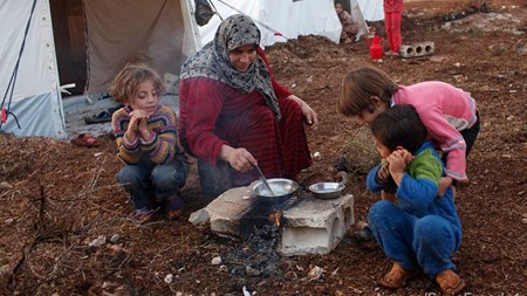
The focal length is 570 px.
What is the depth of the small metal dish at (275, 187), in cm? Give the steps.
Edge pixels: (252, 188), (298, 187)
Actual span: about 27.6 cm
Apparent span = sqrt((298 - 252)^2 + (188 - 187)^2) = 46 px
Distance from the camera = focal length * actual span / apparent span = 570 * 27.6 / 46 = 342.0 cm
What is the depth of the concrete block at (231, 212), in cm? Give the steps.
Edge pixels: (231, 188), (231, 238)
Actual span: about 28.4 cm
Apparent span = 238 - 188 = 50 px
Distance from the camera = focal length * actual span / apparent span = 570 * 28.4 / 50 = 323.8 cm
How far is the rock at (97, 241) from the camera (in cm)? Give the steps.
Edge pixels: (89, 246), (105, 236)
Actual span: about 11.7 cm
Apparent span = sqrt((105 - 89)^2 + (246 - 236)^2) = 19 px
Distance from the camera = focal length * actual span / apparent span = 570 * 11.7 / 19 = 351.0 cm
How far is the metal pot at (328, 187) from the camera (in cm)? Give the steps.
Edge pixels: (311, 193), (348, 176)
Actual span: about 23.2 cm
Apparent span = sqrt((348 - 311)^2 + (193 - 176)^2) = 41 px
Distance from the camera = focal length * actual span / apparent span = 570 * 23.2 / 41 = 322.5 cm
